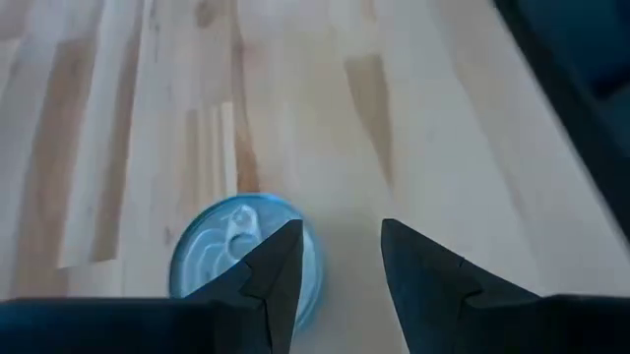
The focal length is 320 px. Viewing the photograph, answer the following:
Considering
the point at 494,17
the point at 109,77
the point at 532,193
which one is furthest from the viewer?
the point at 109,77

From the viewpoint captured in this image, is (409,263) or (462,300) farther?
(409,263)

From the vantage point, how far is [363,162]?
0.731 ft

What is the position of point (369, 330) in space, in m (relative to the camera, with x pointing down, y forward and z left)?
(0.087, 0.183, -0.030)

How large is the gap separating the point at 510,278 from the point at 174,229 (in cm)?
21.6

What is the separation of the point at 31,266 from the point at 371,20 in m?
0.322

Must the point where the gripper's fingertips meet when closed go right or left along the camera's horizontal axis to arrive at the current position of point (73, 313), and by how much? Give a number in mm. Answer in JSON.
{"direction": "left", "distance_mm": 37}

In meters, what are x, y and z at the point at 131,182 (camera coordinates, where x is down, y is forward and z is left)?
(0.002, 0.240, 0.141)

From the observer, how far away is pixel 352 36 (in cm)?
26.8

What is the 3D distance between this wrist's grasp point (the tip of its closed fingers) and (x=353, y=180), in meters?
0.112

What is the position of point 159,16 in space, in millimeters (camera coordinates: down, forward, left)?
(-160, 309, 154)

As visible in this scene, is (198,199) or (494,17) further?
(494,17)

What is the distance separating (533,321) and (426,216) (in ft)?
0.544

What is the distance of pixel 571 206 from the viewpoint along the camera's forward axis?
0.640 feet

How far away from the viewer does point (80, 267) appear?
219 millimetres

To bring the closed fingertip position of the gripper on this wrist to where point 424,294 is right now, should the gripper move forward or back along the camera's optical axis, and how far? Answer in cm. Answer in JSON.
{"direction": "back", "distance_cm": 3.5}

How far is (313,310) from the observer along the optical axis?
0.625ft

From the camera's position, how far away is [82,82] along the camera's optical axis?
11.32 inches

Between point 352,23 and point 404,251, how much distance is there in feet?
0.800

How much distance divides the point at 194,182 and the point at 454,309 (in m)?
0.209

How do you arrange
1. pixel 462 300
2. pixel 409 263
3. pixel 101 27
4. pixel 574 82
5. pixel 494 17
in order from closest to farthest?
1. pixel 462 300
2. pixel 409 263
3. pixel 574 82
4. pixel 494 17
5. pixel 101 27

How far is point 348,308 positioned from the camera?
0.619ft

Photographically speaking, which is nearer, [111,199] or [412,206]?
[412,206]

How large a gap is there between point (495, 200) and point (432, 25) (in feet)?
0.507

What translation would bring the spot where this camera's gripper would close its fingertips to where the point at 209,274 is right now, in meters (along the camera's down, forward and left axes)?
(0.034, 0.068, 0.070)

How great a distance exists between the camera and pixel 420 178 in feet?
0.701

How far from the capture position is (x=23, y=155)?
26.3 cm
